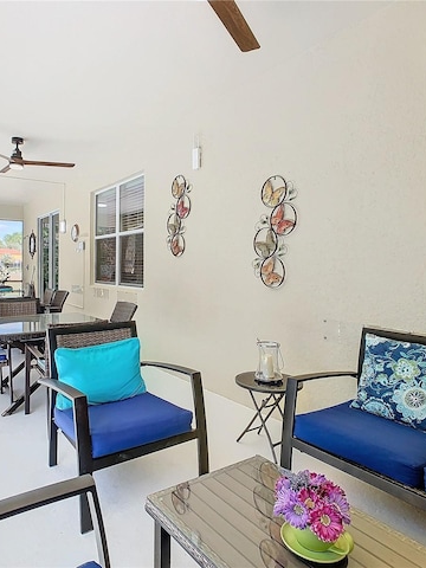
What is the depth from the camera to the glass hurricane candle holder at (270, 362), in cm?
260.2
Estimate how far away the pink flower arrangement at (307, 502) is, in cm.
110.2
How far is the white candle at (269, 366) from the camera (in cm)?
258.0
